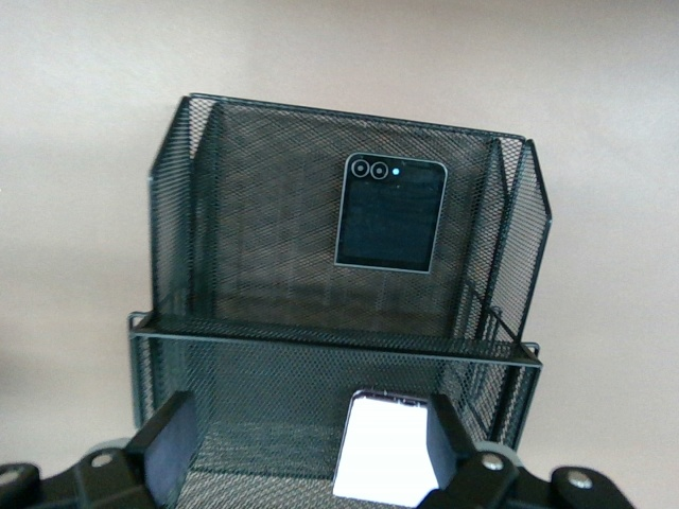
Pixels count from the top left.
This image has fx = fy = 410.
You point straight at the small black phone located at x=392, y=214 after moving 47 millimeters right and 74 millimeters up.
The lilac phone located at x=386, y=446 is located 138 millimeters from the end effector's fingertips.
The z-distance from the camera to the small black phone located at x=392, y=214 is 291 millimeters.
